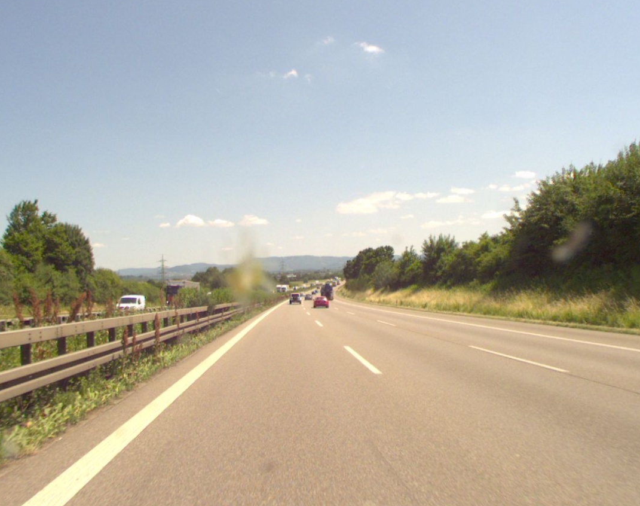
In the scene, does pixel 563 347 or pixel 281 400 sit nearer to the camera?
pixel 281 400

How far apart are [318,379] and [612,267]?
31.7 meters

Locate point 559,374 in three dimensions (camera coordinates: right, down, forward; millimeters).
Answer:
(4498, 2314, 11347)

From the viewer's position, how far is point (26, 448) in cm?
532

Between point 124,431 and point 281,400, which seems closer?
point 124,431

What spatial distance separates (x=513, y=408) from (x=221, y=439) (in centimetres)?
412

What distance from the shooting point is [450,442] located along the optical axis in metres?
6.00

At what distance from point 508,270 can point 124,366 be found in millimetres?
48272

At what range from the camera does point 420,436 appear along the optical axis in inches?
244

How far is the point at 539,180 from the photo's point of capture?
156ft

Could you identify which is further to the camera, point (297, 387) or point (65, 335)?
point (297, 387)

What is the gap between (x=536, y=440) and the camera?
6.12 meters

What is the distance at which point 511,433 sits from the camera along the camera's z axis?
6.48m

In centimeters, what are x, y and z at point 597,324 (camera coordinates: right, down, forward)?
(1310, 345, 2874)

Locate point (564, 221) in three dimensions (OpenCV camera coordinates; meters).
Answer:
(17.19, -2.05, 43.15)

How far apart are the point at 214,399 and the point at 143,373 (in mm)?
2648

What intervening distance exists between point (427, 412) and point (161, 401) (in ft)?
12.6

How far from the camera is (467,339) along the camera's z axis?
20.3 meters

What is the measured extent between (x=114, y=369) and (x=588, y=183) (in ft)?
125

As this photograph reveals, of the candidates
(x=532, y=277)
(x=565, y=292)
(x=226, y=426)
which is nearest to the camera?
(x=226, y=426)

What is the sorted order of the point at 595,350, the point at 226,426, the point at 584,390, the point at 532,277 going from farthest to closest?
the point at 532,277 → the point at 595,350 → the point at 584,390 → the point at 226,426

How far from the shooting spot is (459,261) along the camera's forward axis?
69724 mm

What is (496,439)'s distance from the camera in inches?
244
